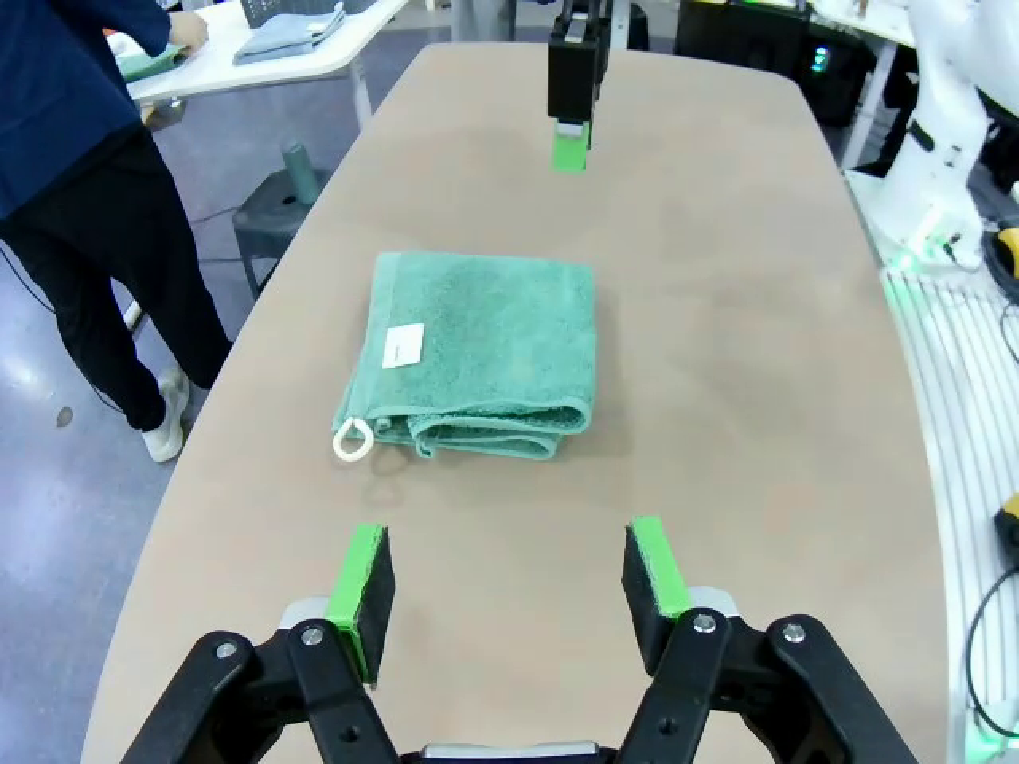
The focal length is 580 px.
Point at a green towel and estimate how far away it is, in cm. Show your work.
Location: (500, 382)
Edge pixels: (362, 351), (594, 363)
Size in pixels = sqrt((594 - 362)^2 + (363 - 351)^2) = 232 px
Physical size ≈ 17.4 cm
Distance from the camera = focal length * physical size / size in pixels = 580 * 17.4 / 232 = 43.5 cm
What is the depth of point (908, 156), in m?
0.630
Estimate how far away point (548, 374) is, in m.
0.401
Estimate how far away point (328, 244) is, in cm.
53.8
